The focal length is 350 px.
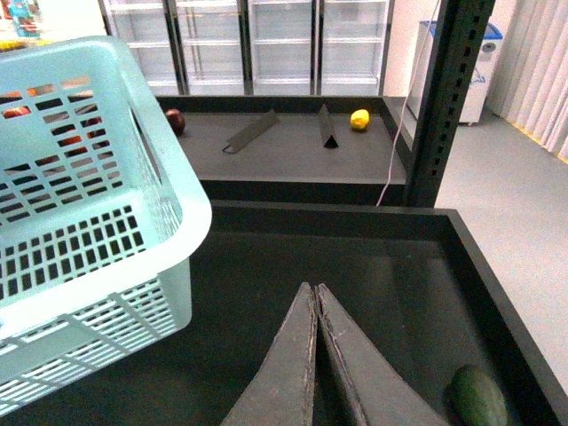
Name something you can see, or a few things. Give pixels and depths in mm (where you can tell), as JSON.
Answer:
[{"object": "green fruit", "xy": [479, 396], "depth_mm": 433}, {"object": "black perforated post", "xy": [448, 98], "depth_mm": 630}, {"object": "dark tray", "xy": [497, 294], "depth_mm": 546}, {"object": "dark red fruit", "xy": [176, 120]}, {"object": "yellow fruit", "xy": [359, 120], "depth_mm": 1264}]

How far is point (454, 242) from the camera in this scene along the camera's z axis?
686 mm

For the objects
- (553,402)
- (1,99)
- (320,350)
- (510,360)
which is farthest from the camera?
(510,360)

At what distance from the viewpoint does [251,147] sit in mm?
1158

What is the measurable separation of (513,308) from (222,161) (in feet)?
2.721

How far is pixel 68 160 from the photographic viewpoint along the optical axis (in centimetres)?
39.3

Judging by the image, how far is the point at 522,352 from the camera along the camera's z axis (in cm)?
46.1

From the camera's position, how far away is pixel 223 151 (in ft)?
3.745

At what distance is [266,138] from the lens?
1223mm

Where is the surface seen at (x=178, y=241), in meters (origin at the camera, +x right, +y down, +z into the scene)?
(-0.058, 0.013, 0.194)

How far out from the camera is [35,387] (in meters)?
0.277

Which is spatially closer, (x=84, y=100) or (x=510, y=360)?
(x=84, y=100)

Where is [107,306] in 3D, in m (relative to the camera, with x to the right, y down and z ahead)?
(-0.111, 0.056, 0.221)

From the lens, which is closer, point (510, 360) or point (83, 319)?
point (83, 319)

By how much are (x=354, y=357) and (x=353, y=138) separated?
1.198 meters

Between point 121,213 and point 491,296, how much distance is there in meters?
0.550

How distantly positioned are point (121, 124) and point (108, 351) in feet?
0.787

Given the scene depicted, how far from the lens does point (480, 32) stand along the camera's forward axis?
1.837ft
